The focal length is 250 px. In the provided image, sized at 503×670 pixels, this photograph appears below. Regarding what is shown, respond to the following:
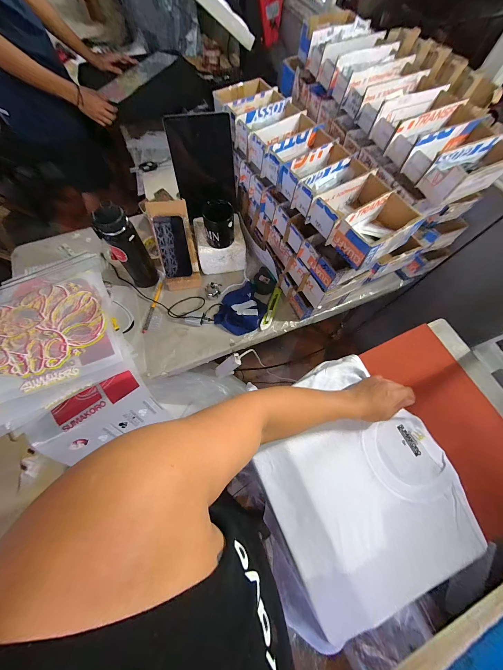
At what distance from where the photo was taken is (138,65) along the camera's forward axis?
1.169 meters

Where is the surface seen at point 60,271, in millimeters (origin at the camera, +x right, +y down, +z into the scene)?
(-619, -206, 811)

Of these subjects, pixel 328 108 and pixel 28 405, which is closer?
pixel 28 405

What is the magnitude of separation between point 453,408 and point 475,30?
3.325 feet

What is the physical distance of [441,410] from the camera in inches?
22.01

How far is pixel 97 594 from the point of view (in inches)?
4.84

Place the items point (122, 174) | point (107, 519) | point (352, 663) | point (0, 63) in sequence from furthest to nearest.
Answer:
point (122, 174), point (0, 63), point (352, 663), point (107, 519)

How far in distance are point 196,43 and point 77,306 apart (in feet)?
6.750

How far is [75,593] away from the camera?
0.390 ft

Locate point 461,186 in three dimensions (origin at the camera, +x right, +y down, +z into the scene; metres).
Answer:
(0.414, -0.294, 0.494)

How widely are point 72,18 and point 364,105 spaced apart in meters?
2.410

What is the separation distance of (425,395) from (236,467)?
52.5 cm

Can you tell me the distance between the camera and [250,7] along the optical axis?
1.093 metres

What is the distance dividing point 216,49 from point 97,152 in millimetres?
921

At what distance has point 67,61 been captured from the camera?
4.989ft

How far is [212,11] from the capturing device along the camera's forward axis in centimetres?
91.9

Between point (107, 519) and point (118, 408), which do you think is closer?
point (107, 519)

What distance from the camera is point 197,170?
70.2 cm

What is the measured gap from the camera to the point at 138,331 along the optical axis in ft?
2.432

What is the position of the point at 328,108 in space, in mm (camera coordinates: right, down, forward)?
(208, -612, 673)

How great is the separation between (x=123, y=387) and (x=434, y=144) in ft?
2.962

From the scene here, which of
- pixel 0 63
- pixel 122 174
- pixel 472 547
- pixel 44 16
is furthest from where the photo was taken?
pixel 122 174
